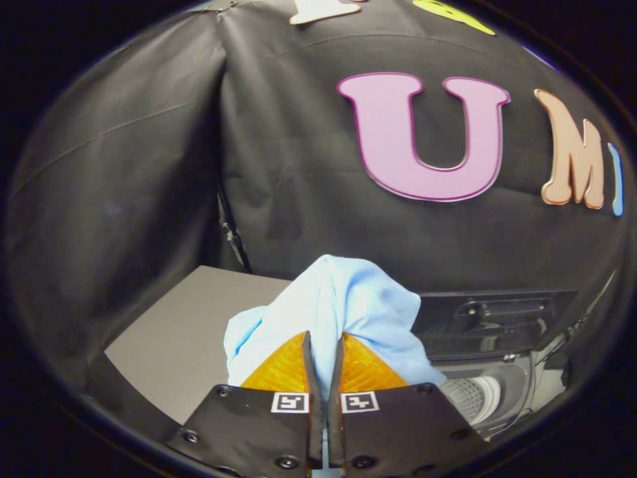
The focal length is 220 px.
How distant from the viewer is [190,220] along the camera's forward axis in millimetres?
434

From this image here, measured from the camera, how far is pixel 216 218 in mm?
505

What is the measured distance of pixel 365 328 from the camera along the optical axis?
0.389ft

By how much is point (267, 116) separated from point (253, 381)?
504 mm

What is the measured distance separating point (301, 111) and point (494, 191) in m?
0.425

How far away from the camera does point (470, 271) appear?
0.417 m

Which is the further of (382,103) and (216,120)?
(216,120)

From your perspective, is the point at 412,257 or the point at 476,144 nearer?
the point at 476,144

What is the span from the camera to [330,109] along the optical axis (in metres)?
0.354

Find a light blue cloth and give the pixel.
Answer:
(336, 302)

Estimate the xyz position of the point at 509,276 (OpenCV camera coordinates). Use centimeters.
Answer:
(47.1, 10.0, 37.5)

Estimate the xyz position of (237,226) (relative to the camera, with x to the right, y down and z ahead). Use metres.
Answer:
(-0.214, -0.040, 0.545)

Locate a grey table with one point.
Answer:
[184,331]

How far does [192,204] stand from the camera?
1.413ft

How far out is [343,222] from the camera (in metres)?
0.481

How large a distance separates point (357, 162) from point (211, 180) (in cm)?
34.0

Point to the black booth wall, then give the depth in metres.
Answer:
(150, 172), 0.310 metres

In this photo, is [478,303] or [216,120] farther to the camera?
[216,120]

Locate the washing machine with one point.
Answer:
(495, 378)

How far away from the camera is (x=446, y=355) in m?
0.308

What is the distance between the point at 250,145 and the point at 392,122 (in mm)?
305
